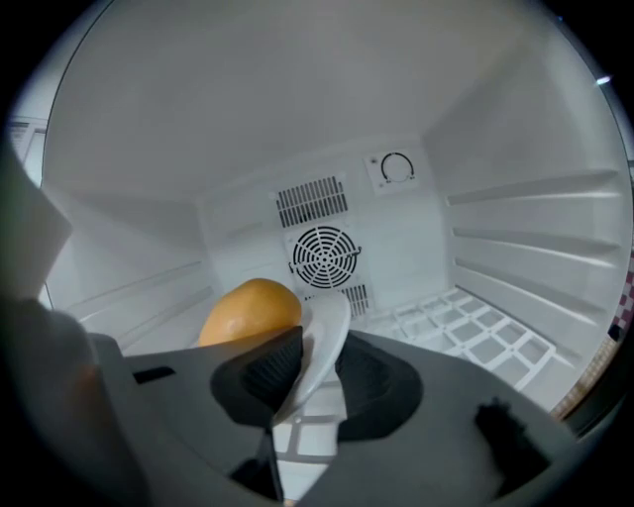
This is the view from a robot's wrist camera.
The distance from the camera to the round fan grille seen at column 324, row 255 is 18.5 cm.
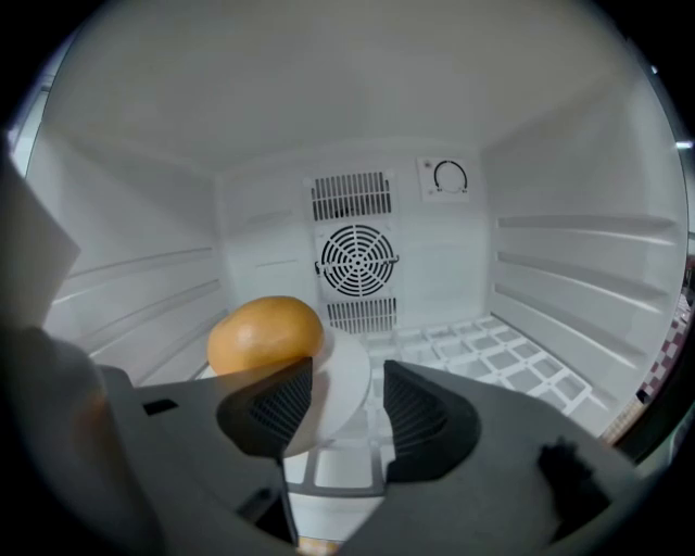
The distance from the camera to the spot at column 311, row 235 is 17.7 cm.
